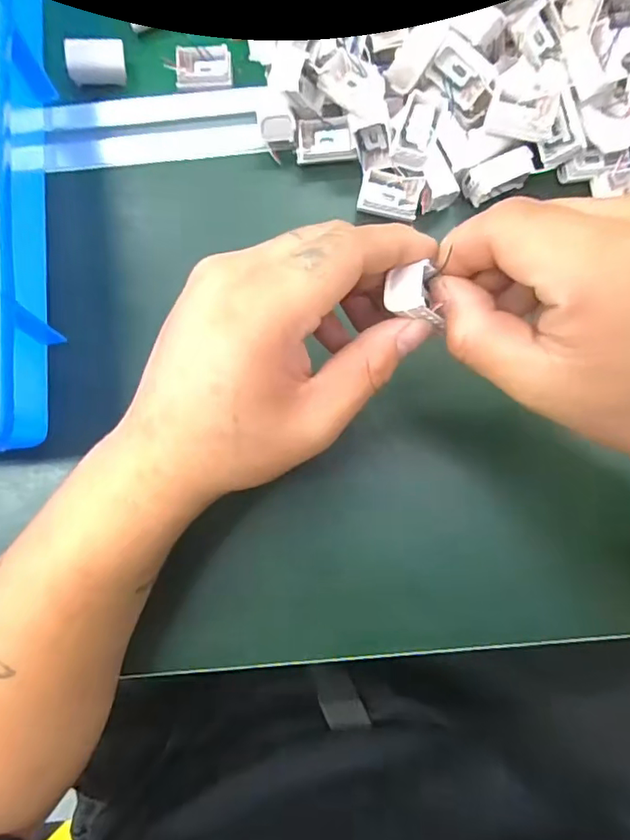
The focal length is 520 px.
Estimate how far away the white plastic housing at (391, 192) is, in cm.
29.9
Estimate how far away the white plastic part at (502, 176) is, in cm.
29.5
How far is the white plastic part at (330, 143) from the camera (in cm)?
30.2
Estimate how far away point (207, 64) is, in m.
0.315
